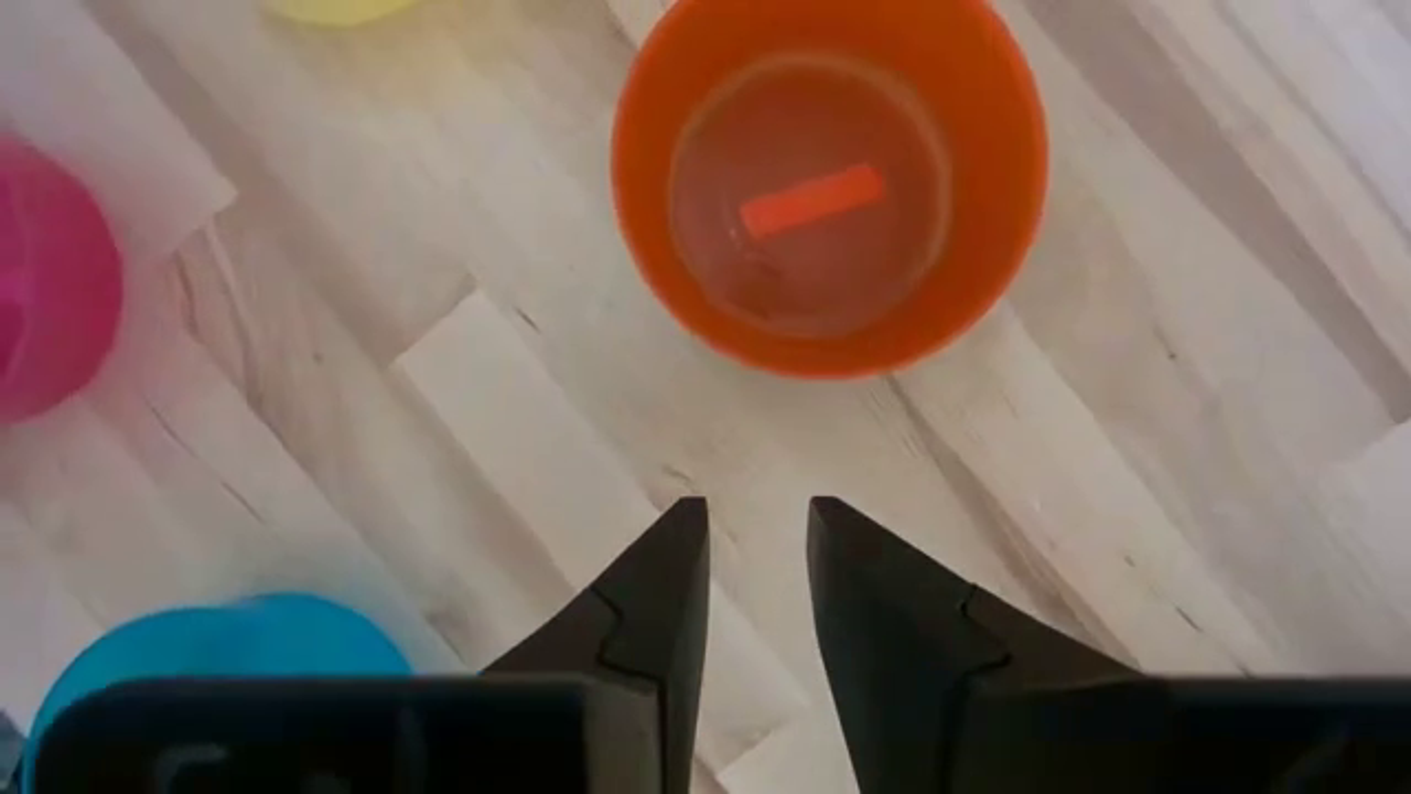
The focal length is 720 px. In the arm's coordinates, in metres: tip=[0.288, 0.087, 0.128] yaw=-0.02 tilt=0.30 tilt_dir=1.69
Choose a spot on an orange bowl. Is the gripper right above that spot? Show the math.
Orange bowl: at (830, 212)
Where the gripper would land: (748, 430)
Gap right in the picture ≈ 0.027 m
Gap up in the picture ≈ 0.074 m
Picture right, in the arm's axes = (cos(yaw), sin(yaw)) = (cos(-0.02), sin(-0.02)) = (1.000, -0.020)
Picture up, in the arm's axes = (-sin(yaw), cos(yaw)) = (0.020, 1.000)
Move = gap right * picture right + gap up * picture up = 0.027 * (1.000, -0.020) + 0.074 * (0.020, 1.000) = (0.028, 0.073) m
New position = tip + move = (0.288, 0.087) + (0.028, 0.073) = (0.316, 0.160) m
Distance to move = sqrt(0.028^2 + 0.073^2) = 0.078 m
Lined up (within 0.02 m)? 0.078 >= 0.02, so no
